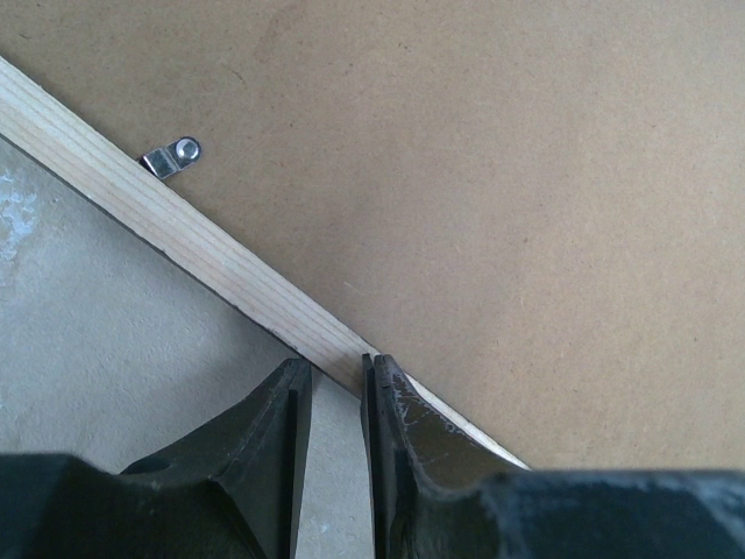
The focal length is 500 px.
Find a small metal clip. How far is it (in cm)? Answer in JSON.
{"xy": [168, 160], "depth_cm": 13.5}
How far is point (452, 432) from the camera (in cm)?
8.8
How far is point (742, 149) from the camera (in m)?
0.232
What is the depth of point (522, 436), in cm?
18.7
